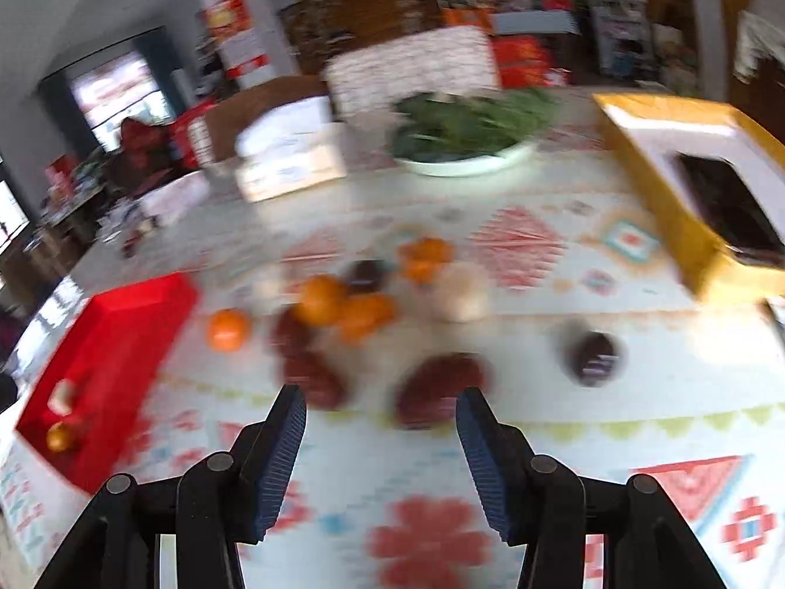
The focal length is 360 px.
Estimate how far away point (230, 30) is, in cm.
191.8
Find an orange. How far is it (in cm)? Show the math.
Position in the image: (229, 327)
Opposite edges: (226, 352), (231, 308)
Size in the image = sqrt((231 - 226)^2 + (352 - 308)^2) = 44 px
True size ≈ 3.3 cm
Distance = focal length * true size / size in the image = 360 * 3.3 / 44 = 27.0 cm
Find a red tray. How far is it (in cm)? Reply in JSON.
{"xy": [112, 353], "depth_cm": 32.6}
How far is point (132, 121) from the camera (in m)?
2.68
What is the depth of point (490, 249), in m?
0.26
